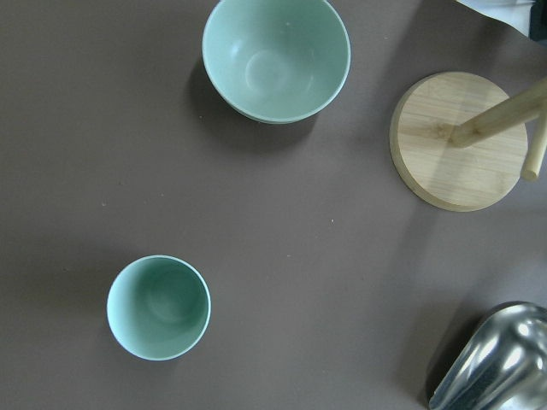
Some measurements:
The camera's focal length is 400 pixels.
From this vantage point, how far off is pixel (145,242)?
Roughly 380 millimetres
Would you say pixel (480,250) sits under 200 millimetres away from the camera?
Nope
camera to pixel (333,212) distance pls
Roughly 401 millimetres
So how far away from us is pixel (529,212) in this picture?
Roughly 422 millimetres
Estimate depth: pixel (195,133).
Roughly 396 millimetres
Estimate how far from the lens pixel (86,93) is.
Roughly 390 millimetres
